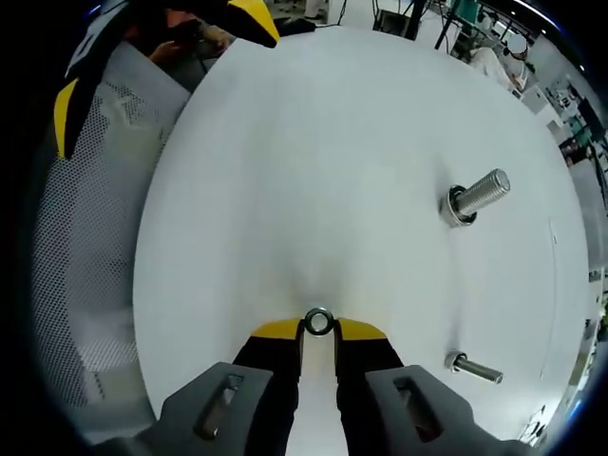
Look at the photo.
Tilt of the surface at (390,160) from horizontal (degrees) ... 0
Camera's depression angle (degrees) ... 74
